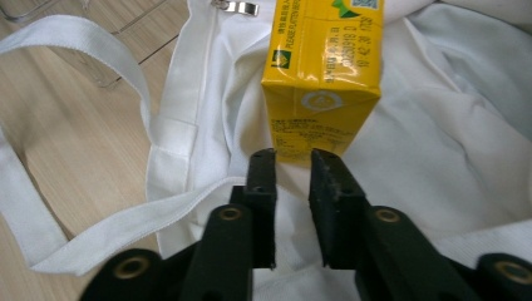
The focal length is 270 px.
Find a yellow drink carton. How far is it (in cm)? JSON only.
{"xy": [323, 69], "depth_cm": 9.1}
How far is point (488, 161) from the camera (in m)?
0.168
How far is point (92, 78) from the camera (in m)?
0.228
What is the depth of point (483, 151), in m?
0.169
